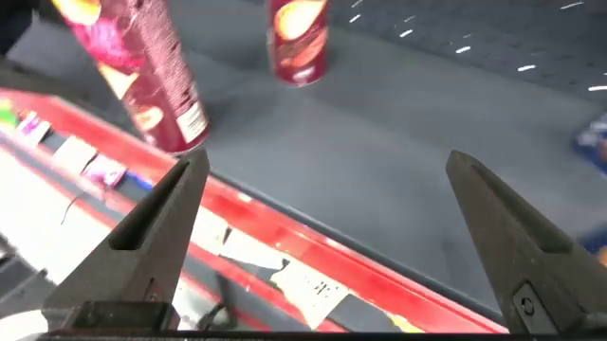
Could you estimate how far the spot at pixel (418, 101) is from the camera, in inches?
roughly 14.0 inches
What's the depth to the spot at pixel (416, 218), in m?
roughly 0.271 meters
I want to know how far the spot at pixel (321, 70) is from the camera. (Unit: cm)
roughly 37.2 centimeters
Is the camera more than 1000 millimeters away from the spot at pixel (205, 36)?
no
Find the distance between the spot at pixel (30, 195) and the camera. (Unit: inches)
roughly 51.0 inches
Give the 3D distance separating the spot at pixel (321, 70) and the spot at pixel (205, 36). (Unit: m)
roughly 0.186 meters
